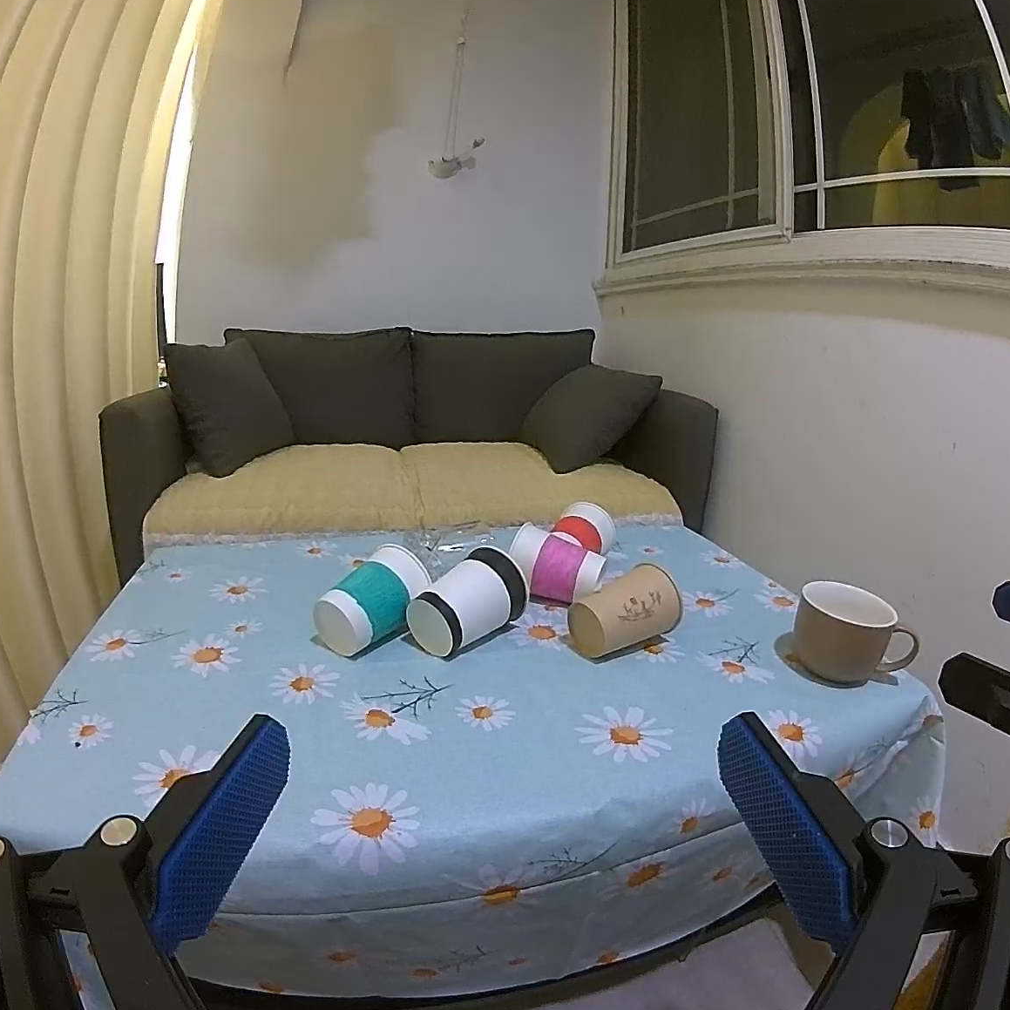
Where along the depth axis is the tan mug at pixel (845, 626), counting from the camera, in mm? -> 392 mm
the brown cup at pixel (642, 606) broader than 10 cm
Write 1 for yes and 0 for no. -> 0
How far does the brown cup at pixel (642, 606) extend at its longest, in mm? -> 104 mm
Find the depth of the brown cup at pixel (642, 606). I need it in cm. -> 45.0 cm
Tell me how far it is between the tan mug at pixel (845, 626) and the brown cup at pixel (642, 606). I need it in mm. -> 182 mm
